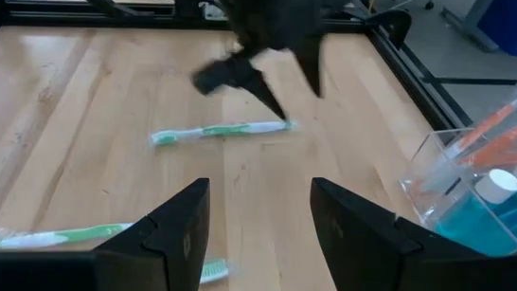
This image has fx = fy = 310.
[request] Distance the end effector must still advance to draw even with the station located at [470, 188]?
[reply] 0.139 metres
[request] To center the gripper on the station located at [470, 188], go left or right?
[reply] right
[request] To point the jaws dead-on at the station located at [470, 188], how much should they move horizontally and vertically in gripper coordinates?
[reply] right: 0.201 metres / down: 0.080 metres
